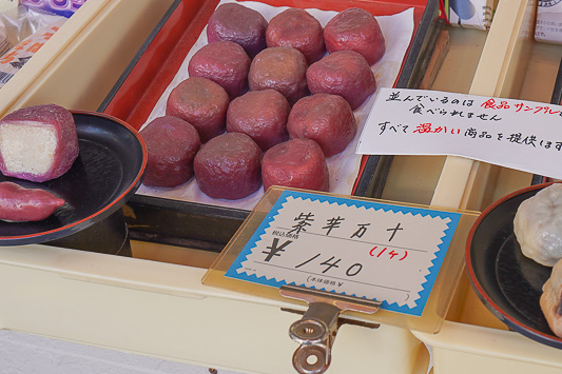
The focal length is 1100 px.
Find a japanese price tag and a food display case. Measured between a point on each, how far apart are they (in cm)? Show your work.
Japanese price tag: pixel (350, 249), depth ~ 66.4 cm
Food display case: pixel (175, 272), depth ~ 67.7 cm
Gap across the image ~ 10.9 cm
Depth gap = 67.7 - 66.4 = 1.3 cm
Total distance = sqrt(gap across the image**2 + depth gap**2) = sqrt(10.9**2 + 1.3**2) = 11.0 cm
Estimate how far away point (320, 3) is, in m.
0.994
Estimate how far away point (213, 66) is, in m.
0.887
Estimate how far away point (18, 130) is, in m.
0.710
